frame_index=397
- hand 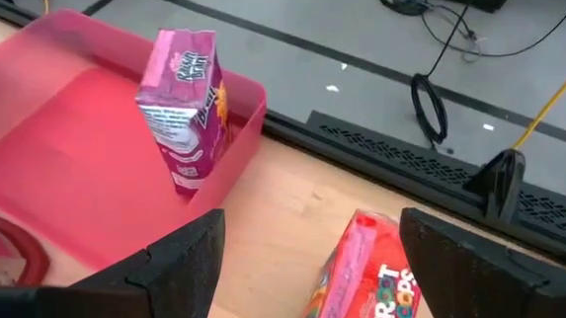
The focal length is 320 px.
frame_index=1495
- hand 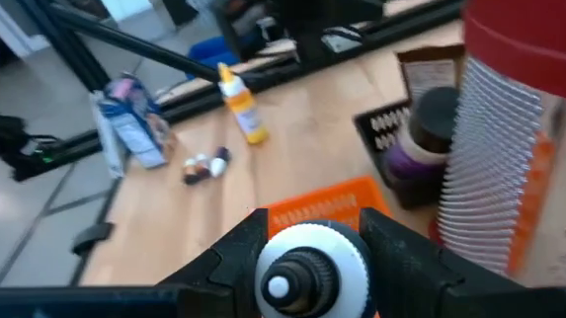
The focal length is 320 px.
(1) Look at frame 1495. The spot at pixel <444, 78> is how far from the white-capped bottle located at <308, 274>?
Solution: The distance is about 0.263 meters.
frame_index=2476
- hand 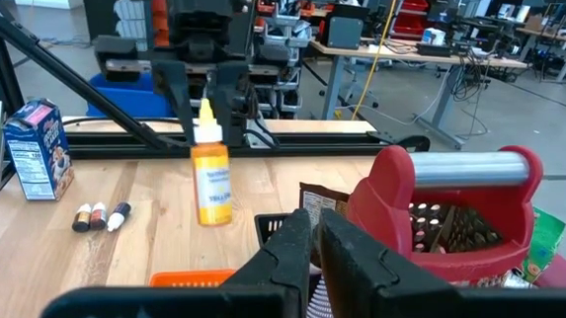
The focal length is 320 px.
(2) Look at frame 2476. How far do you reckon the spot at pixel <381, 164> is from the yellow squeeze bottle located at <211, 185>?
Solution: The distance is about 0.166 meters.
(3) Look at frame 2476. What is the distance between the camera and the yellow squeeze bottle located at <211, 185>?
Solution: It's about 0.301 meters away.
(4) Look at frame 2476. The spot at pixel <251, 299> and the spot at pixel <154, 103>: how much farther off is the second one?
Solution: Just about 1.914 meters.
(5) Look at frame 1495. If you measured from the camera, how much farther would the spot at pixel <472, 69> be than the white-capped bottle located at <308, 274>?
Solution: It's 0.076 meters deeper.
